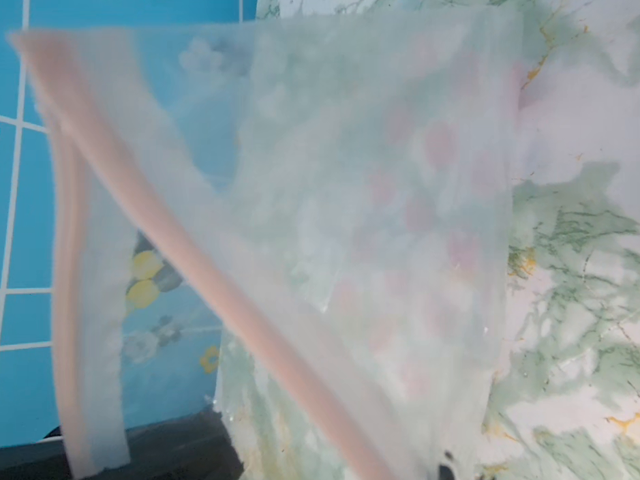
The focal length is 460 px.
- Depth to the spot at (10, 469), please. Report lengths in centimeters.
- 15.9cm.
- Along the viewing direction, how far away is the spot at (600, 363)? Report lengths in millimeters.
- 175mm.
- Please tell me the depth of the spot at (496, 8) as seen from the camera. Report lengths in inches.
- 9.1in.
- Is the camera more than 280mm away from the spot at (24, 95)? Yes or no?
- Yes.
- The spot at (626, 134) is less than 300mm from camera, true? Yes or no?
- Yes.
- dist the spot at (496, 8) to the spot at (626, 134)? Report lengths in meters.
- 0.102m.
